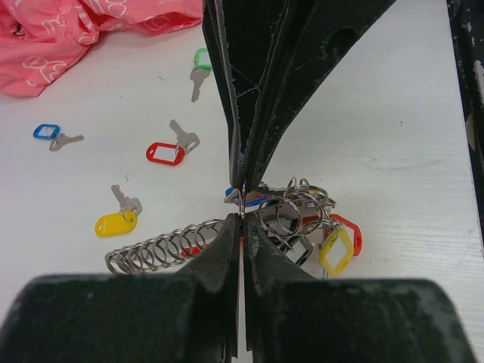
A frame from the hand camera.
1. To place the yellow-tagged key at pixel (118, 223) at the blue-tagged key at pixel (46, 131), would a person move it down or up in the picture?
Up.
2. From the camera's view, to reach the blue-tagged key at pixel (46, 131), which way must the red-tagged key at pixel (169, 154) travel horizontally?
Left.
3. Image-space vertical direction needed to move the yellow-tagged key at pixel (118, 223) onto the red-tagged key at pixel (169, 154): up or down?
Up.
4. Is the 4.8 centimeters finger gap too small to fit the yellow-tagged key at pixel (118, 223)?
Nope.
